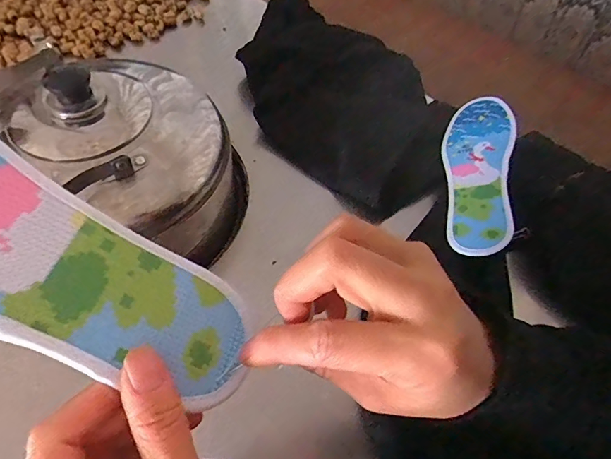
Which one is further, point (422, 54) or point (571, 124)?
point (422, 54)

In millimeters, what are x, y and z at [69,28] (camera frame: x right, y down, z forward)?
(-346, -294, 620)

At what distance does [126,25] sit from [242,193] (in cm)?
37.1

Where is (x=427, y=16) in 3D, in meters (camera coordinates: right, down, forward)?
(0.355, -0.621, 1.242)

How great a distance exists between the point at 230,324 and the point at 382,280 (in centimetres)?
7.8

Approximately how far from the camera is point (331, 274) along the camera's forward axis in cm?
15.6

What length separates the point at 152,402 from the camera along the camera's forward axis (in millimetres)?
154

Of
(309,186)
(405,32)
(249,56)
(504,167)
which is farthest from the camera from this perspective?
(405,32)

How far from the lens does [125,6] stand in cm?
66.1

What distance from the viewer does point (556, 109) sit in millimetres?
1149

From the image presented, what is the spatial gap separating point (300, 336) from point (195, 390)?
0.171ft

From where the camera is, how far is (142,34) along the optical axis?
65.4 cm

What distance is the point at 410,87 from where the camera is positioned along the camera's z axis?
56.4 centimetres

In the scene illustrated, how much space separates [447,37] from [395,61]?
81.0 cm

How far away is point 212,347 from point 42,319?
0.066 meters

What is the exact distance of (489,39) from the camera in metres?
1.180

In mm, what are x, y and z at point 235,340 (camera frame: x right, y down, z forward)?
(-32, 50, 194)

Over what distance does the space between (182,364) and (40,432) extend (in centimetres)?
5.2

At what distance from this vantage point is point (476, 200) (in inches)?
17.67

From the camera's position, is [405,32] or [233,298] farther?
[405,32]

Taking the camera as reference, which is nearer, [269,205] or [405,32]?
[269,205]

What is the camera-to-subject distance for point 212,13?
0.717 metres

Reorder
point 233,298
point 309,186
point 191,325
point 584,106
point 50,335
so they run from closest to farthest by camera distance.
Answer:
point 50,335
point 191,325
point 233,298
point 309,186
point 584,106
